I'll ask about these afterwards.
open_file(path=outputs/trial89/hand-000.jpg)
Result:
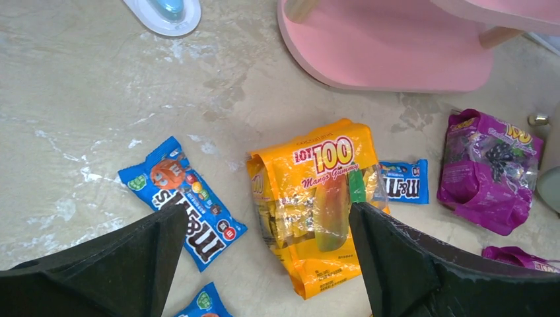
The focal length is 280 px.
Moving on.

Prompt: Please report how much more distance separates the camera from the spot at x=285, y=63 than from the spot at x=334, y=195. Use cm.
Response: 7

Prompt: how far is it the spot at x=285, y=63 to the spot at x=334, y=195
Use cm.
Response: 18

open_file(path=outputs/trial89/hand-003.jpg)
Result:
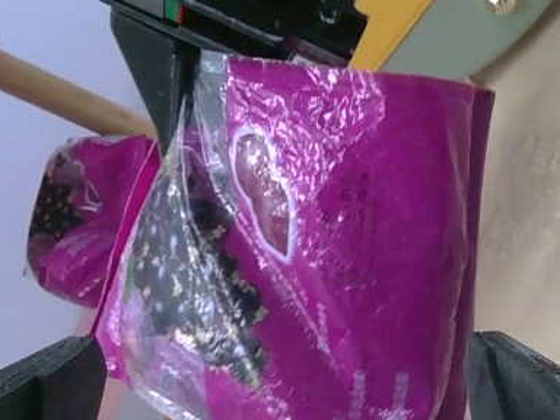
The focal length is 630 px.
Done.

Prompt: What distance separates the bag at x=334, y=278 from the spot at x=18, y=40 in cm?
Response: 62

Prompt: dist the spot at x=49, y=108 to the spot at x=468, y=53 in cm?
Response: 33

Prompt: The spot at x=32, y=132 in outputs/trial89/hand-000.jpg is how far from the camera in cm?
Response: 25

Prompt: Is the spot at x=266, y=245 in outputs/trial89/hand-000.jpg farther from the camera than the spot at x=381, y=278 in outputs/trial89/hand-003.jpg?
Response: yep

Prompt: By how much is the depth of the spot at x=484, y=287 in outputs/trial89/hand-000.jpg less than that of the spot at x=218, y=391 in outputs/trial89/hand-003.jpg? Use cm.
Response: 14

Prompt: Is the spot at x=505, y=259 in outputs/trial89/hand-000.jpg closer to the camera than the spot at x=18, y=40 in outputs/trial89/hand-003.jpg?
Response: yep

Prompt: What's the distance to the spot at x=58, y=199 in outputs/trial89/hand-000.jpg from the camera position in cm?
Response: 25

